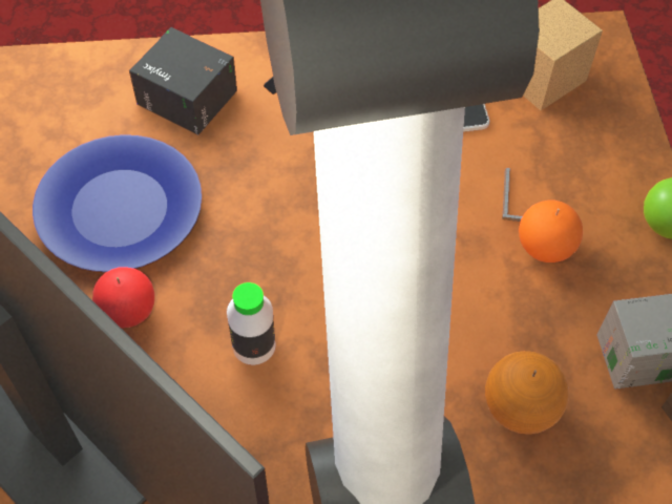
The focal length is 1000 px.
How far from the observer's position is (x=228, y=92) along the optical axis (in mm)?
1233

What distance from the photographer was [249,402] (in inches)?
40.39

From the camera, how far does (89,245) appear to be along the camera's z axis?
111.9cm

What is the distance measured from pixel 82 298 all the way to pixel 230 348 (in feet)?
1.686

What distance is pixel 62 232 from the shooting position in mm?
1122

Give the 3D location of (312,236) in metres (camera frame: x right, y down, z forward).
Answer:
(-0.027, -0.017, 1.137)

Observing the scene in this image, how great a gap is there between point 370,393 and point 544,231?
0.508m

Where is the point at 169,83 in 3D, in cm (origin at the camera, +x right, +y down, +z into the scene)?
(-19.6, -19.9, 117.6)

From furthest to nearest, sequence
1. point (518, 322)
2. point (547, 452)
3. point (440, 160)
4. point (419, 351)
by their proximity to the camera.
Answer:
point (518, 322), point (547, 452), point (419, 351), point (440, 160)

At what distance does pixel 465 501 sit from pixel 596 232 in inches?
20.00

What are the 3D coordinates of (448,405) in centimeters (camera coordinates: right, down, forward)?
(11.6, 15.8, 102.7)

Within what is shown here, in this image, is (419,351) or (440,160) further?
(419,351)

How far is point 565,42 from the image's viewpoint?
1.184 metres

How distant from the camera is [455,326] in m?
1.077

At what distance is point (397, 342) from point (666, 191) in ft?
2.053

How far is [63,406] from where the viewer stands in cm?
89.6

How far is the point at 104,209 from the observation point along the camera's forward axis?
1.149m

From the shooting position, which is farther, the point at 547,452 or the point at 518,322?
the point at 518,322

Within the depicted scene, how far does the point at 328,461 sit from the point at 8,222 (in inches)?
11.71

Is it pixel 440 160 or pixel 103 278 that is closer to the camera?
pixel 440 160

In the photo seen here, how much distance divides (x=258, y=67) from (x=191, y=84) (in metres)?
0.129

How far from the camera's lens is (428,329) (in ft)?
1.927

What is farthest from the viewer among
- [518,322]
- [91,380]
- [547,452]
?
[518,322]
